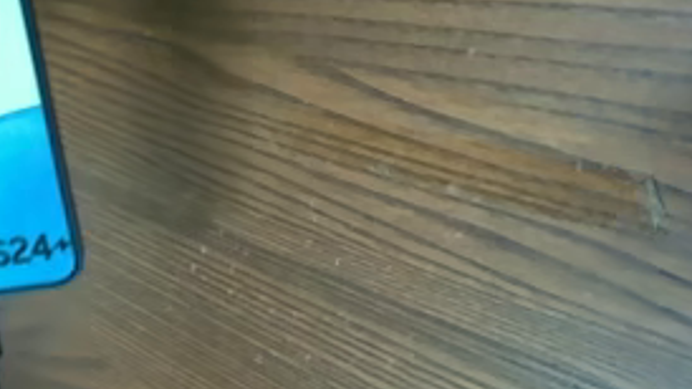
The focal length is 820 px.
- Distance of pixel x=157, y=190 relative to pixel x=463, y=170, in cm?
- 13.6 cm
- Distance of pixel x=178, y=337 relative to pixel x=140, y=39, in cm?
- 12.6 cm
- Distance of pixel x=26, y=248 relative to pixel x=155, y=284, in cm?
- 11.8 cm
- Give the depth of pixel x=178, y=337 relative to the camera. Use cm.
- 34.5 cm
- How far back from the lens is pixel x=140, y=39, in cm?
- 31.5 cm
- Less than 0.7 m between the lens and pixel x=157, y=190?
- Yes
